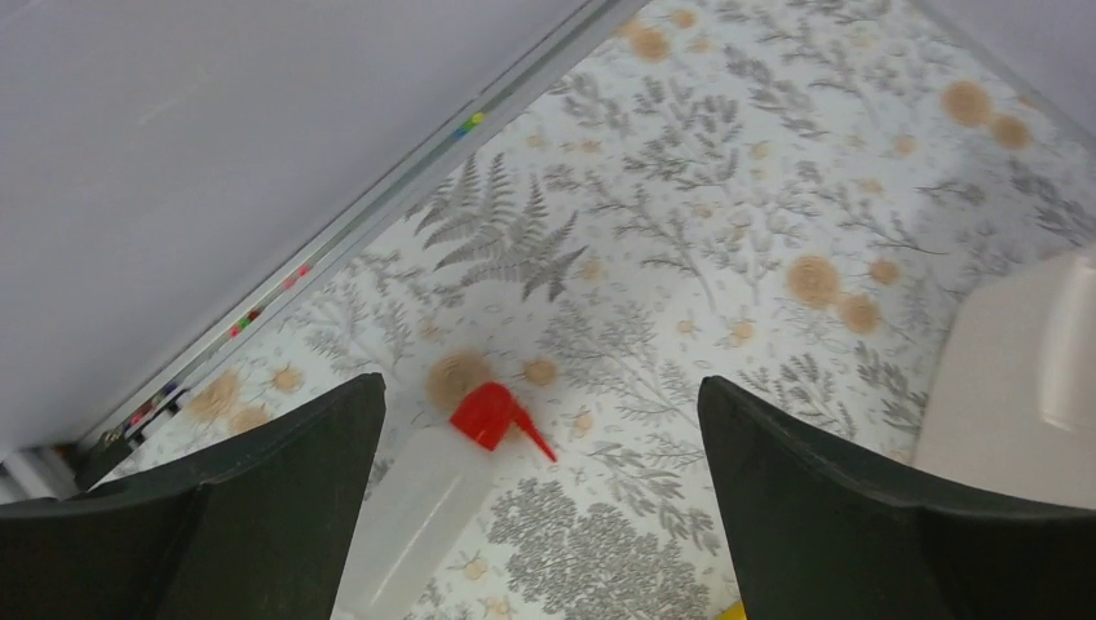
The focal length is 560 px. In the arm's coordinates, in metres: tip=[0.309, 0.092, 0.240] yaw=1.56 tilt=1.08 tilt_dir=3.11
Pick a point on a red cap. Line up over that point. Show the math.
Red cap: pixel (489, 410)
Where the gripper would land: (534, 413)
Gap right in the picture ≈ -0.028 m
Gap up in the picture ≈ 0.001 m
Picture right, in the arm's axes = (cos(yaw), sin(yaw)) = (cos(1.56), sin(1.56)) = (0.011, 1.000)
Picture up, in the arm's axes = (-sin(yaw), cos(yaw)) = (-1.000, 0.011)
Move = gap right × picture right + gap up × picture up = -0.028 × (0.011, 1.000) + 0.001 × (-1.000, 0.011) = (-0.001, -0.028) m
New position = tip + move = (0.309, 0.092) + (-0.001, -0.028) = (0.308, 0.064) m
Length of the move = √((-0.001)² + (-0.028)²) = 0.028 m
Lined up before moving (within 0.02 m)? 0.028 ≥ 0.02, so no
